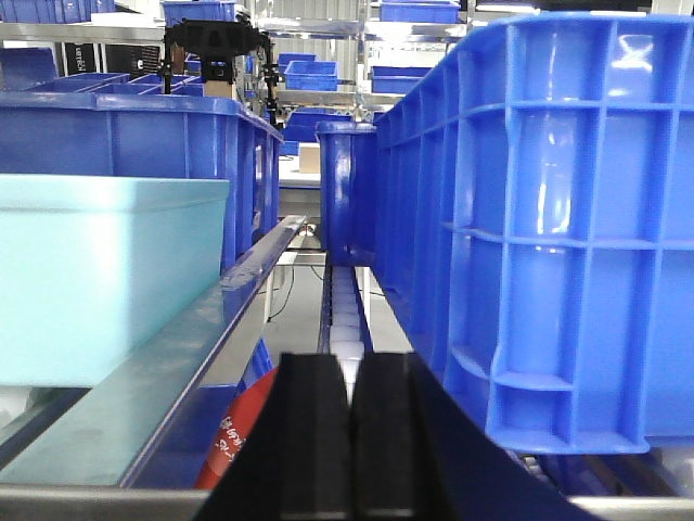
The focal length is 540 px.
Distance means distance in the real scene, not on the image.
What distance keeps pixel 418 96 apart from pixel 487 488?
321 mm

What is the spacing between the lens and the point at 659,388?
0.23m

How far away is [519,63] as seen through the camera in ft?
0.69

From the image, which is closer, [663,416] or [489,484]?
[489,484]

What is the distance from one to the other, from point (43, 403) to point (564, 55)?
311mm

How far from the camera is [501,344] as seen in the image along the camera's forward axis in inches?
8.84

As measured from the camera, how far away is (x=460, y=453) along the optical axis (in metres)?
0.08

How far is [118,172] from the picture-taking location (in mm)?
496

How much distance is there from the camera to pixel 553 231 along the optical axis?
0.22 meters

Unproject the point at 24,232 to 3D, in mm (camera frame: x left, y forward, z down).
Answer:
(147, 246, -5)

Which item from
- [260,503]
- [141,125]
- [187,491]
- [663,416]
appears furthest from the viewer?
[141,125]

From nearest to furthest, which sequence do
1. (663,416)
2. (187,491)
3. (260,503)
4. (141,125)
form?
1. (260,503)
2. (187,491)
3. (663,416)
4. (141,125)

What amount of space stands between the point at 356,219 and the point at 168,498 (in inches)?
20.02

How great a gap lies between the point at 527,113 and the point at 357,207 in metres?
0.45

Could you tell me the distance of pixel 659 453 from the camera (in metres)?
0.26

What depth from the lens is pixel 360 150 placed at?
0.64 meters

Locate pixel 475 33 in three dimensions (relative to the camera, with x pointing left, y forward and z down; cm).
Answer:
(-5.4, 22.8, -8.9)

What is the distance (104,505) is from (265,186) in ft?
1.77

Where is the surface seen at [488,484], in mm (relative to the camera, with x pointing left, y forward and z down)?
(-18, 69, 31)

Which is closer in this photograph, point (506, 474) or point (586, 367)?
point (506, 474)

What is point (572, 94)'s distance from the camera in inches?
8.30

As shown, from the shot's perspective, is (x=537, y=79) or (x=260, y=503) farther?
(x=537, y=79)
